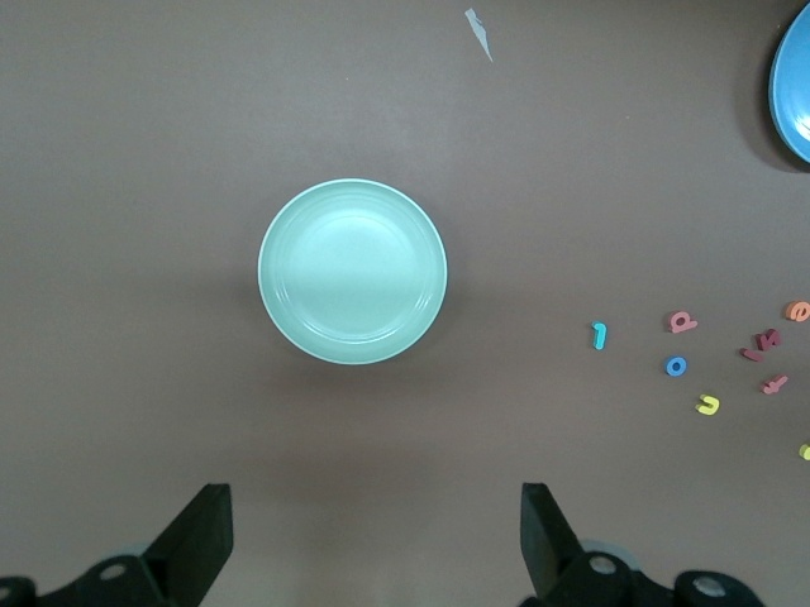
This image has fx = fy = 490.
Judging by the image, how wide do you think the blue plate at (x=352, y=262) is?
[A] 19.6 cm
[B] 38.4 cm
[C] 75.3 cm
A

I want to know how far the blue plate at (x=352, y=262) is from the camera.
[A] 25.8 cm
[B] 53.3 cm
B

